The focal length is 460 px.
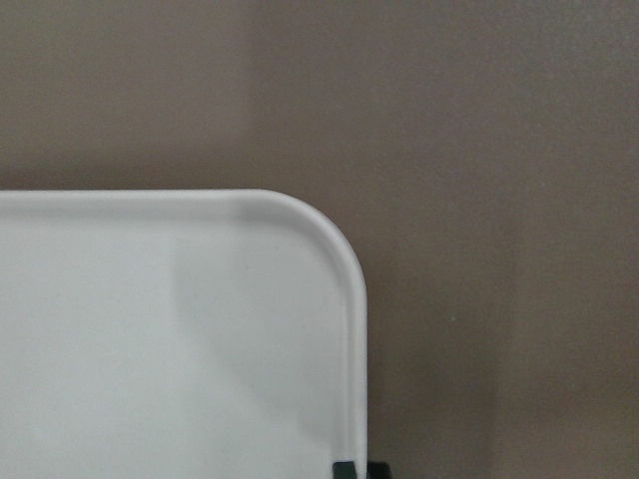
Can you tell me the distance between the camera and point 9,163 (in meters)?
0.21

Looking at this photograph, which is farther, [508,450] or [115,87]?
[115,87]

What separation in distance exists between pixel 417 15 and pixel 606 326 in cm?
12.1

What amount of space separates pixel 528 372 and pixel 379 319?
0.176 ft

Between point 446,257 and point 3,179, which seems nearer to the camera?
point 446,257

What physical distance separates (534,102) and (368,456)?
0.14m

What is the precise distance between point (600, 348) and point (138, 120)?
0.19 meters

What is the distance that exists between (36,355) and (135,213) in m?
0.07

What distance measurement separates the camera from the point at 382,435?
175 millimetres

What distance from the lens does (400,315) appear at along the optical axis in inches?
6.61

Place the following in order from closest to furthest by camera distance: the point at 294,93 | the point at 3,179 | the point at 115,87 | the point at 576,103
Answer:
the point at 576,103
the point at 294,93
the point at 115,87
the point at 3,179

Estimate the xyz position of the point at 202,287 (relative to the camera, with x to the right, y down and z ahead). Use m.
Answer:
(-0.042, 0.018, 0.164)

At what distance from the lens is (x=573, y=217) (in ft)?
0.49

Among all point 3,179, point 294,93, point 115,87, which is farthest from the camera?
point 3,179

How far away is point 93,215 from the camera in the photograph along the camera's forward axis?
0.17 m

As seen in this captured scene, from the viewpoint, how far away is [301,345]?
6.20 inches

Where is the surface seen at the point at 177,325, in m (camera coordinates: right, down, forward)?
(-0.052, 0.032, 0.166)

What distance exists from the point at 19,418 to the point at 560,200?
0.694ft

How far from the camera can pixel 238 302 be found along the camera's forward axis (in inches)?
6.38

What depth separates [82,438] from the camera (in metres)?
0.17

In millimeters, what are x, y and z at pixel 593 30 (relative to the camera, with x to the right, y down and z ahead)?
(85, -65, 143)

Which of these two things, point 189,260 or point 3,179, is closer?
point 189,260

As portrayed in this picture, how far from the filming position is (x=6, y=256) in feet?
0.58
